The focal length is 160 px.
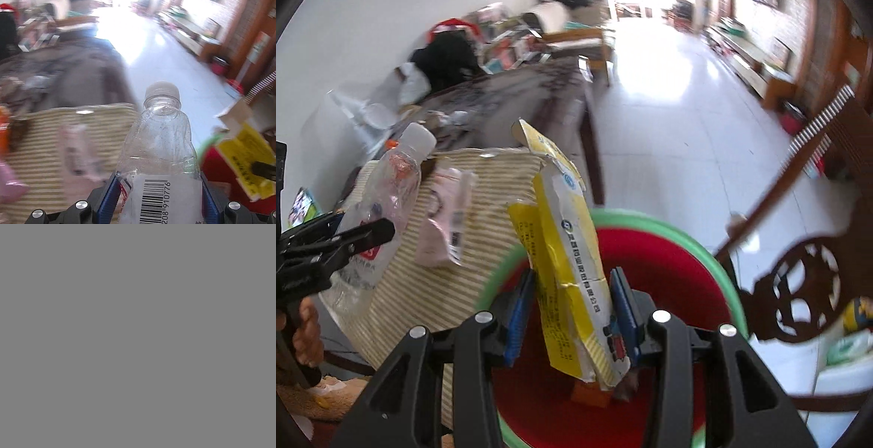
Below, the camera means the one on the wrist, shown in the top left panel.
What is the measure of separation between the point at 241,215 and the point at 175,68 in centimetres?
214.5

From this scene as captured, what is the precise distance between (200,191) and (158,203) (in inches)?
1.10

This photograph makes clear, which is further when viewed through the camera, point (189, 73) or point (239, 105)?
point (189, 73)

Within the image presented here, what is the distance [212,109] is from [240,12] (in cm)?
161.1

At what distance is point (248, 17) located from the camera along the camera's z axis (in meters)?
1.520

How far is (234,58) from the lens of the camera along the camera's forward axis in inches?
74.91

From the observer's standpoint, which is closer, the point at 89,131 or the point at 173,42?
the point at 89,131

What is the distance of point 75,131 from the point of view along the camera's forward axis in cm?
30.2

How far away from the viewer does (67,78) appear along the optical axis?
1.407ft

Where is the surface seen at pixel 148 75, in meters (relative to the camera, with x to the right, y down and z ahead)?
(0.112, -0.425, 1.831)

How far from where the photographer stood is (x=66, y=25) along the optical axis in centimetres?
165.7

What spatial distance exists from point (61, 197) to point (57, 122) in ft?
0.523

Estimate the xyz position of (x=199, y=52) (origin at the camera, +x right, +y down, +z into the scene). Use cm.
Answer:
(93.4, -98.3, 226.7)

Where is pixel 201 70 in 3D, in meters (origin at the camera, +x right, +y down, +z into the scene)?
(0.907, -0.644, 2.148)

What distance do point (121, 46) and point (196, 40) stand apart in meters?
1.215

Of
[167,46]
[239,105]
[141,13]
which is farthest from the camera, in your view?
[141,13]

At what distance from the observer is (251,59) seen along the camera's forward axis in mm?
1636

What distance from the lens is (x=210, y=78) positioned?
2029 mm

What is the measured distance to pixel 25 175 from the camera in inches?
8.83

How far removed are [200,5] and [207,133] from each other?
270.2cm

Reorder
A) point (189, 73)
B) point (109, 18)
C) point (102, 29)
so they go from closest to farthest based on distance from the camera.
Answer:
1. point (189, 73)
2. point (102, 29)
3. point (109, 18)

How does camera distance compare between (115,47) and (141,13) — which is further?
(141,13)

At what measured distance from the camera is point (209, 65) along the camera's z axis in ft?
7.602
